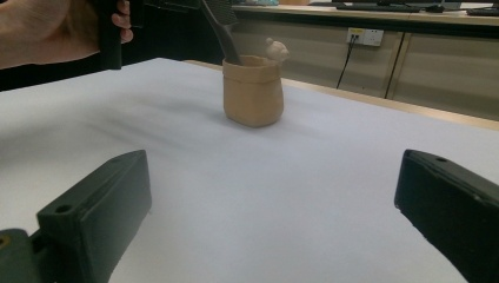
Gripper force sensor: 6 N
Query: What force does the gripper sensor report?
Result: The gripper force sensor reports 6 N.
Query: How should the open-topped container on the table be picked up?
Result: Grip its sides gently, keeping it upright.
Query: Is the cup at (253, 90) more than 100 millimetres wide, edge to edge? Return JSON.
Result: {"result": false}
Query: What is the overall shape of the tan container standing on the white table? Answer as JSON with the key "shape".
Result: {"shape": "roughly cylindrical"}
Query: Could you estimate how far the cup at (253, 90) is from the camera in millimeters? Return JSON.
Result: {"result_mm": 314}
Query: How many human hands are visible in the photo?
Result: There is one human hand visible.
